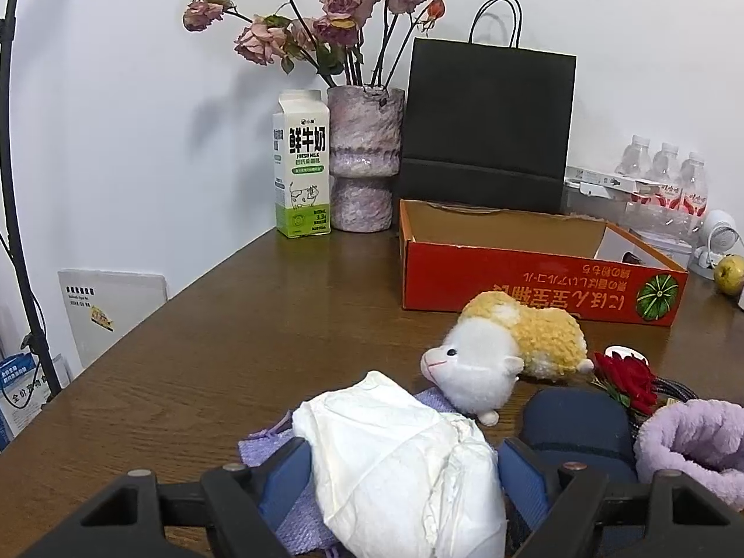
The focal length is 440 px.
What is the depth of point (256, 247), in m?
0.603
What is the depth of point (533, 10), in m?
0.570
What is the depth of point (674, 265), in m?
0.441
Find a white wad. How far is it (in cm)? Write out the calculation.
Location: (409, 476)
Endpoints: (311, 461), (500, 482)
Apparent size = sqrt((500 - 311)^2 + (482 - 461)^2) = 190 px
Physical size ≈ 6.3 cm
Depth = focal length * physical size / apparent size = 440 * 6.3 / 190 = 14.6 cm
